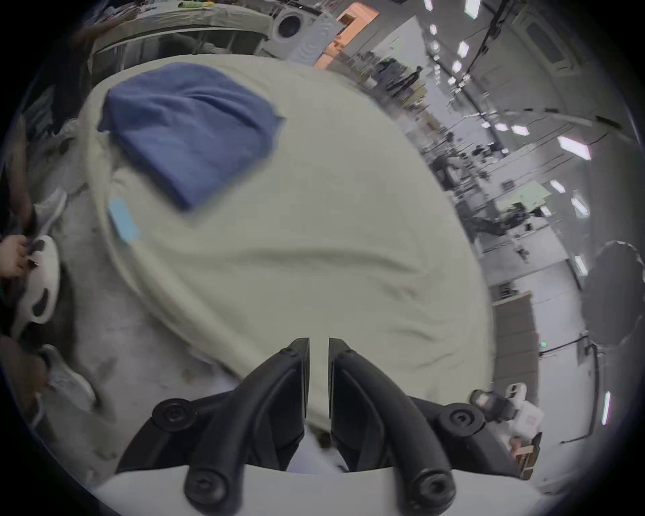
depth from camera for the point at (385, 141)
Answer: It's 0.57 m away.
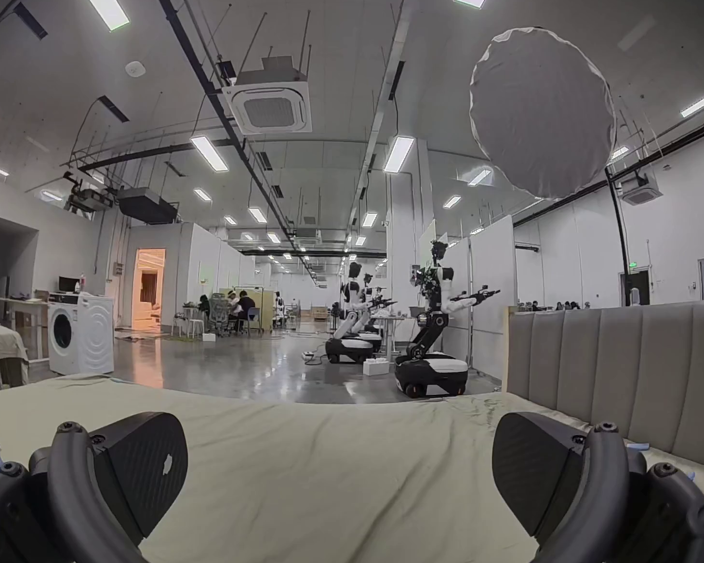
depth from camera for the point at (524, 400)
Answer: It's 0.87 m away.
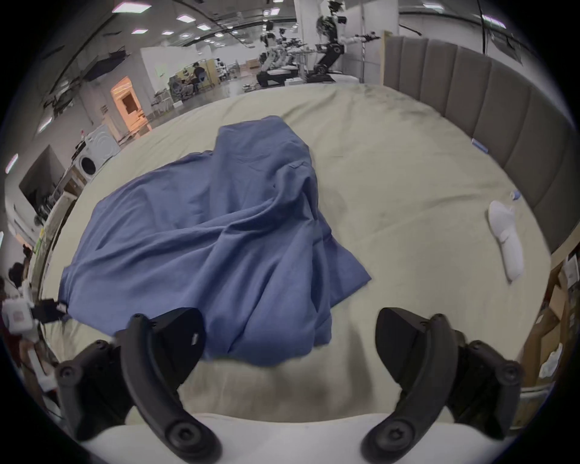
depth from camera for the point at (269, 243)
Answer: It's 0.16 m away.
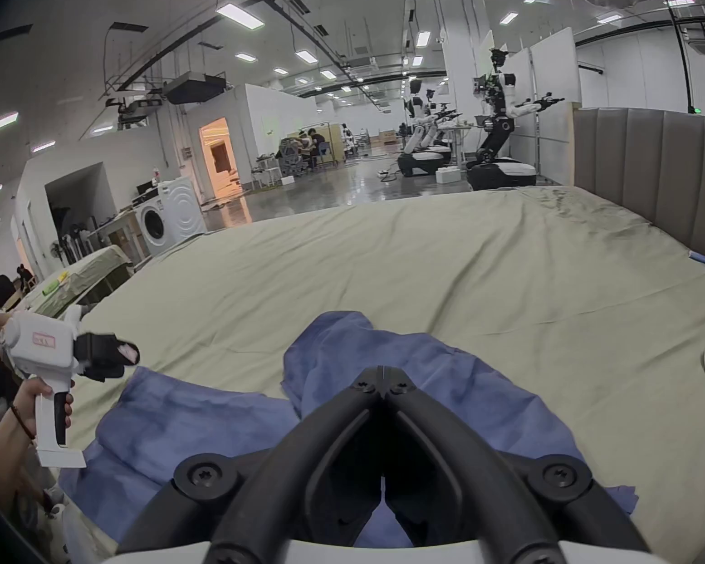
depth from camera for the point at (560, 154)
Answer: It's 1.96 m away.
